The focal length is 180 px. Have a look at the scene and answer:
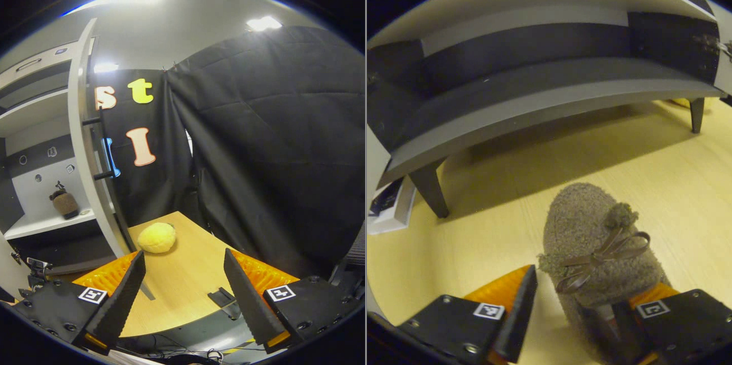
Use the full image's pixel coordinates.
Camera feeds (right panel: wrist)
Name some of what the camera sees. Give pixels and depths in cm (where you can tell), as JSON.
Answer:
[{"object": "cabinet leg", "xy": [429, 190], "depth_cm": 18.0}, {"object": "white box", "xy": [390, 204]}, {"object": "brown fuzzy shoe", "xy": [591, 238]}, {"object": "shoe cabinet", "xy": [552, 101], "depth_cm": 14.1}]

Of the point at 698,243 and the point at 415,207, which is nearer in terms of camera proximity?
the point at 698,243

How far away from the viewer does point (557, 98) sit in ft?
0.47

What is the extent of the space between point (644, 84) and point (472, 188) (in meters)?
0.26

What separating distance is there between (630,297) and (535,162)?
8.40 inches

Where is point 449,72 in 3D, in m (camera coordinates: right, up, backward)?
(-0.202, 0.239, -0.244)

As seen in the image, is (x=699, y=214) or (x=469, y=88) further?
(x=469, y=88)

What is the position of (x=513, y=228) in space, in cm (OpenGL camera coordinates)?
(-4.0, -5.8, -18.8)

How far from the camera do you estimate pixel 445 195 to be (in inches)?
9.27

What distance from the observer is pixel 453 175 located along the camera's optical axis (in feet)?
0.85

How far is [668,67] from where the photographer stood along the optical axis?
201 mm

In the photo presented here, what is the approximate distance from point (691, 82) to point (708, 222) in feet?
0.73

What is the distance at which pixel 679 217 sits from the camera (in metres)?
0.16

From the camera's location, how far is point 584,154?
24.1 cm

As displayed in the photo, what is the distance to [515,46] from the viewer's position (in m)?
0.24

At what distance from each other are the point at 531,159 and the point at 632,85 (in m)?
0.17

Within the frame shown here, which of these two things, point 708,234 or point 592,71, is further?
point 592,71

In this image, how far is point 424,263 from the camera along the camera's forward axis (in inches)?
6.65
